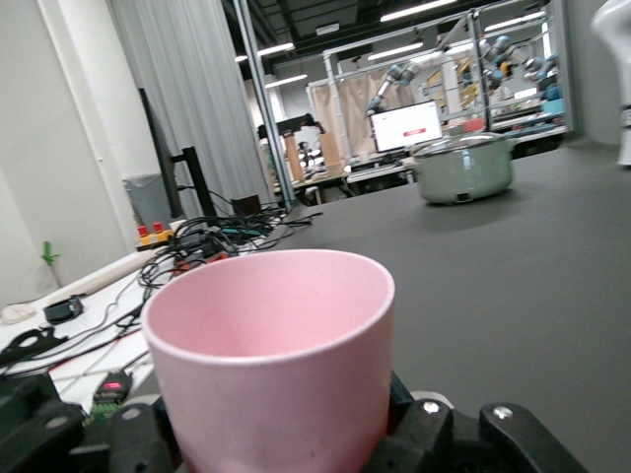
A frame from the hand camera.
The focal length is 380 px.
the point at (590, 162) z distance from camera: 111 centimetres.
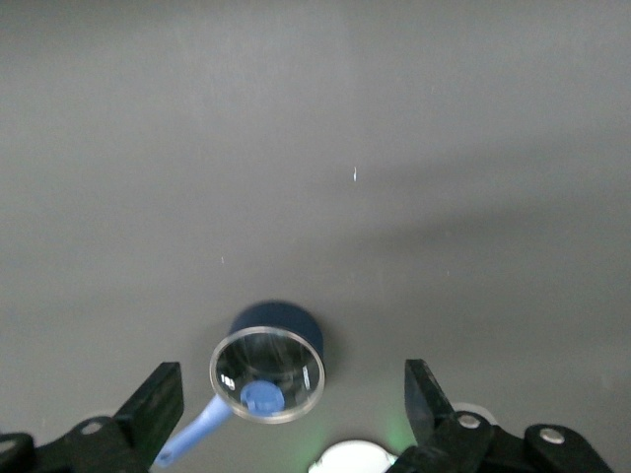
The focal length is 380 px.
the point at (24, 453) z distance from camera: 10 centimetres.
